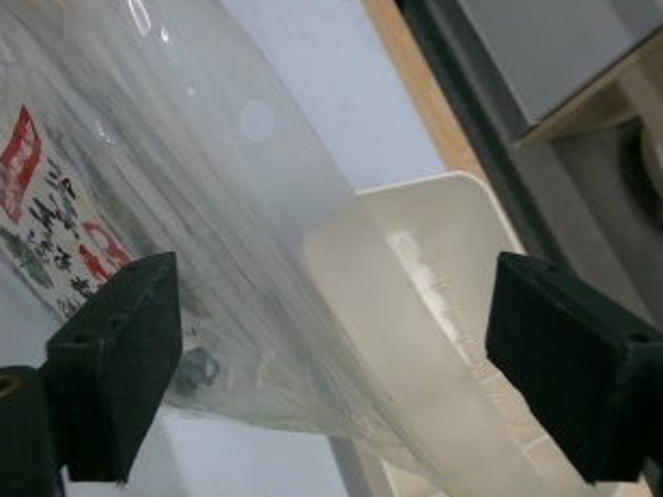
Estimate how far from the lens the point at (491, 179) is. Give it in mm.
1417 mm
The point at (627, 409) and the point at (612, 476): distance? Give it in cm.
1.3 cm
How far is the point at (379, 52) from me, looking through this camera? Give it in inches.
20.3 in
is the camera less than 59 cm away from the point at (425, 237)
yes
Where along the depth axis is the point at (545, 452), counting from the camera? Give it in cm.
34.1 cm
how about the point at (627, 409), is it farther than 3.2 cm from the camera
yes
